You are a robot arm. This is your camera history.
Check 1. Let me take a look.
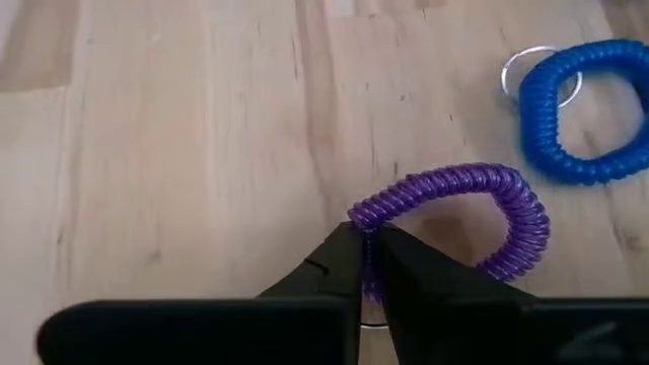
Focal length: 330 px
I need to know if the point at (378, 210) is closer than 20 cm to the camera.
yes
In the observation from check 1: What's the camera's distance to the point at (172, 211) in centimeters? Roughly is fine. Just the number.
12
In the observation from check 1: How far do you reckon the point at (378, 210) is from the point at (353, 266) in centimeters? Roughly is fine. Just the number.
3
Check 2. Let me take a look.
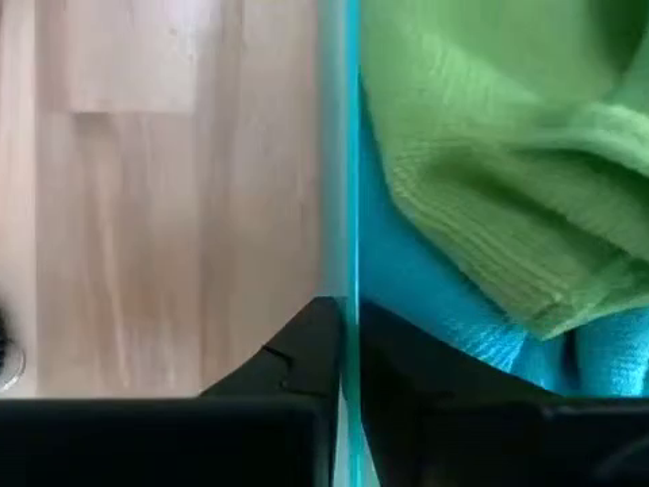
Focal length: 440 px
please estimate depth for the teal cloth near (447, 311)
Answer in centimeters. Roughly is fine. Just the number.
11
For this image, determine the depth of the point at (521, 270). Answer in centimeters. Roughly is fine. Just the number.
11
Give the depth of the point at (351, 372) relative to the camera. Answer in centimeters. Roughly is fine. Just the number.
9
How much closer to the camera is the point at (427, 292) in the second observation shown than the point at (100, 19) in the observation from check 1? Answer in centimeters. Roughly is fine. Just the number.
3
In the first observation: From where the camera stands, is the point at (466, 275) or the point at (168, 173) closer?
point at (466, 275)
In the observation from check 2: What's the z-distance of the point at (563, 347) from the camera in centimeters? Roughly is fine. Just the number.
12
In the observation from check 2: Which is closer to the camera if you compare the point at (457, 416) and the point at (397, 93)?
point at (457, 416)
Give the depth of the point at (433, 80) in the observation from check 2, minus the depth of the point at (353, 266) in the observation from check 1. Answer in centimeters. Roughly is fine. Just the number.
4
